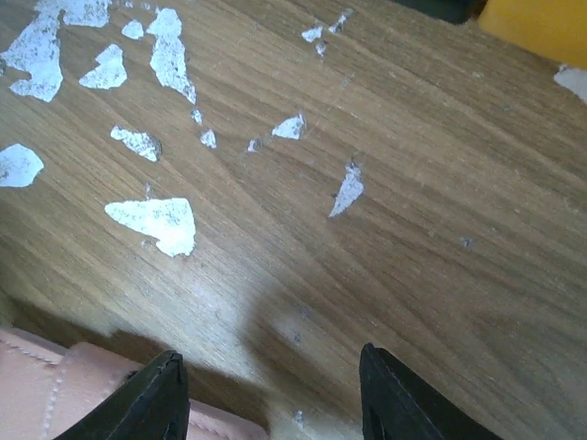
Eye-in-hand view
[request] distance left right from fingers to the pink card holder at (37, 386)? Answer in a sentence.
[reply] The side-to-side move that centers the gripper on the pink card holder is 75 mm left.
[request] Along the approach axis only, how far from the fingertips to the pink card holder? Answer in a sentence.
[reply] The fingertips would draw even with the pink card holder after a forward move of 17 mm.
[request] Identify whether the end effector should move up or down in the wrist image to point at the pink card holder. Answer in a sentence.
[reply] In the gripper's camera frame, the direction toward the pink card holder is down.
